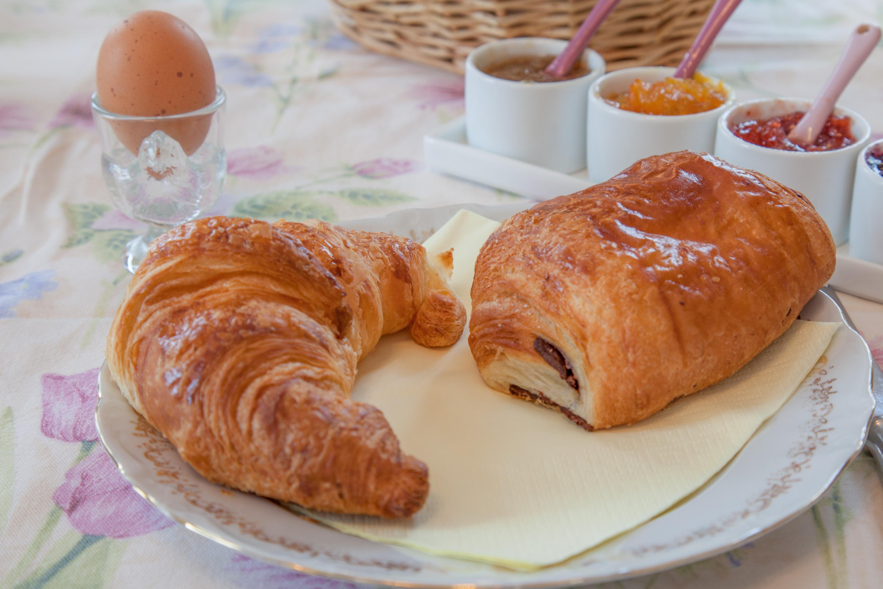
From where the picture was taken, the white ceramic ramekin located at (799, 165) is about 39 cm away.
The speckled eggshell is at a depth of 40 cm.
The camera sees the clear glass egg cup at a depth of 41 cm.
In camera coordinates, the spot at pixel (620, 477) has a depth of 30 cm.
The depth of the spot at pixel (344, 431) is 28 cm.
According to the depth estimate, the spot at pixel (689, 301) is 31 cm from the camera.
